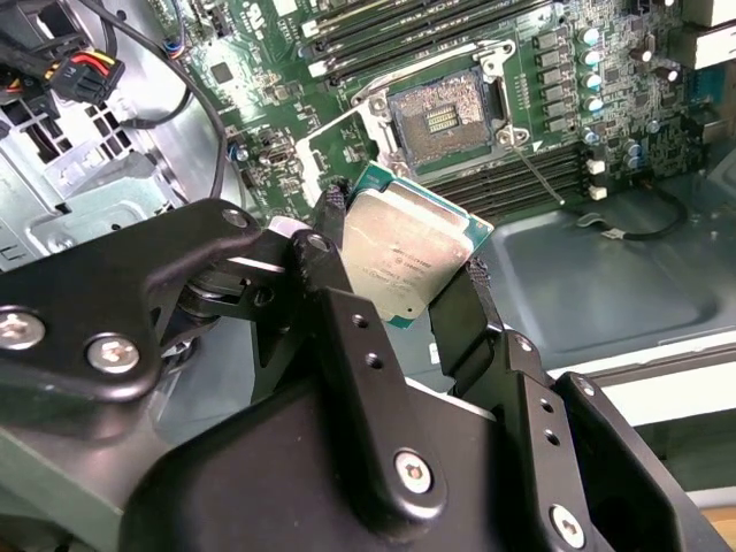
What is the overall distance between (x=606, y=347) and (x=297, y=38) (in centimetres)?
24.4

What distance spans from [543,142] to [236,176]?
0.214 m

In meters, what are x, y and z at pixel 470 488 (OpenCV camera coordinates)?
(0.017, 0.035, 0.074)

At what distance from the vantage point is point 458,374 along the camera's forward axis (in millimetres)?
131

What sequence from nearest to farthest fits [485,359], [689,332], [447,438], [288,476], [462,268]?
1. [288,476]
2. [447,438]
3. [485,359]
4. [462,268]
5. [689,332]

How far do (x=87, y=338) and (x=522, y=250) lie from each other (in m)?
0.294

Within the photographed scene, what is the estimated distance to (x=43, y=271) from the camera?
0.068m

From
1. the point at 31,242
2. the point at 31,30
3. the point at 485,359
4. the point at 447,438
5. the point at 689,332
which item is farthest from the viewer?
the point at 31,242

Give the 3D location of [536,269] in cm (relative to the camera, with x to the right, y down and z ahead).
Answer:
(11.0, -0.3, 29.5)

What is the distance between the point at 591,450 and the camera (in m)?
0.102

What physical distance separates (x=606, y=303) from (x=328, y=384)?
0.226m

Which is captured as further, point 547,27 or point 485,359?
point 547,27

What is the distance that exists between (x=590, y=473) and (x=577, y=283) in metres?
0.194

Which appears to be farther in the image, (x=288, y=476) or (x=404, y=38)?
(x=404, y=38)

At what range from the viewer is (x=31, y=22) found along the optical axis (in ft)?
0.660

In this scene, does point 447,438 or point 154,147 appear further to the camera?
point 154,147

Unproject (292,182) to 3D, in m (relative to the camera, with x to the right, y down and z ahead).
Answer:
(-0.052, -0.065, 0.322)

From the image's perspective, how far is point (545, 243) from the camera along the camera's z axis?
1.030 feet

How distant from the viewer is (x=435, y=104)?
0.938 feet

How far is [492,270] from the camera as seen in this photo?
306 millimetres

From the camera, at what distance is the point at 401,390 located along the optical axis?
76 mm

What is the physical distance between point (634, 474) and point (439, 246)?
79mm

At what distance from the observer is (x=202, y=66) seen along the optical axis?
10.95 inches
